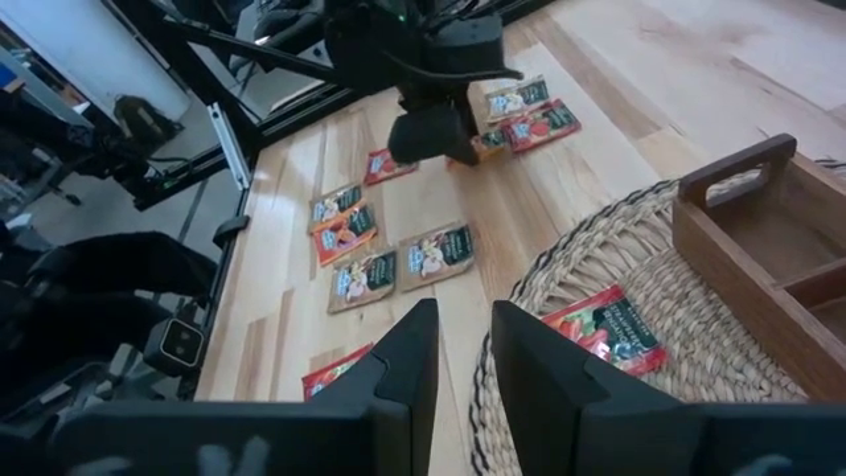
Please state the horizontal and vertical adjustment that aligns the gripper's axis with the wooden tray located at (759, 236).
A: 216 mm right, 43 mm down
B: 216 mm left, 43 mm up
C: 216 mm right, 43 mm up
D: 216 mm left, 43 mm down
A
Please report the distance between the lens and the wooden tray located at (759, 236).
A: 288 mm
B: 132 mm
A
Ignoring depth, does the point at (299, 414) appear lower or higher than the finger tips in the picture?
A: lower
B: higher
A
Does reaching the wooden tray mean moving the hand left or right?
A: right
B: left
A
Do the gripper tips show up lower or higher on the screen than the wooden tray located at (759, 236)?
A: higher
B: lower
B
